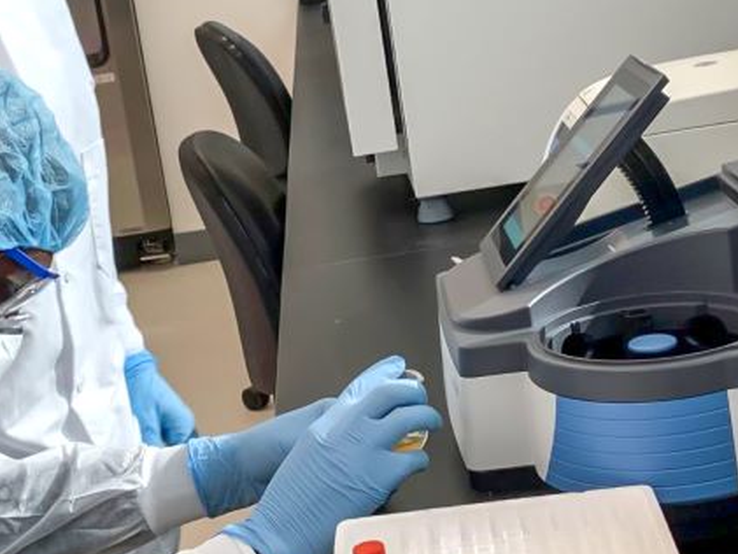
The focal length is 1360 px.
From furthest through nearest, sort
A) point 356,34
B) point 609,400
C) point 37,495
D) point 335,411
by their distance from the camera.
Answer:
point 356,34 → point 37,495 → point 335,411 → point 609,400

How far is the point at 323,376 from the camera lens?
1281mm

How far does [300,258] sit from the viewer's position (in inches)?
64.5

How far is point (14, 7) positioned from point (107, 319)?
1.49 feet

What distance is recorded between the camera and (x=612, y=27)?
59.0 inches

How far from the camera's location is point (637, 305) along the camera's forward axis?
3.14 ft

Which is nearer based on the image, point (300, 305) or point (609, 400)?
point (609, 400)

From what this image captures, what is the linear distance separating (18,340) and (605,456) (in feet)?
2.86

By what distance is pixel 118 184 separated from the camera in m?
4.29

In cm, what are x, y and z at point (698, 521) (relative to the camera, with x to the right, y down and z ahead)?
(21, 15, 87)

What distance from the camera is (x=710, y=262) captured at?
3.13 feet

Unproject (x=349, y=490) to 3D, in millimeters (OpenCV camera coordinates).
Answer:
(-15, 158, 1016)

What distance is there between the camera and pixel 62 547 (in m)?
1.32

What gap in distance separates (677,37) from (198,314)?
2.61 metres

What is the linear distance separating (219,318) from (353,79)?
241 centimetres

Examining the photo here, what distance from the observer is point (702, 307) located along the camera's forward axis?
951 mm

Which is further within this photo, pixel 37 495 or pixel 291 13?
pixel 291 13

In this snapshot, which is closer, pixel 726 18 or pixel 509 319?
pixel 509 319

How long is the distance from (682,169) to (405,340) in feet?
1.01

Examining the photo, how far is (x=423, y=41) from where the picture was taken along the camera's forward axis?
4.94 feet

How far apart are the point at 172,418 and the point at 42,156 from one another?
0.87m

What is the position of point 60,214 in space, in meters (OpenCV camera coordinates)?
(-0.28, -0.06, 1.21)

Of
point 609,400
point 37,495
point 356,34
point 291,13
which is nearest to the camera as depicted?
point 609,400
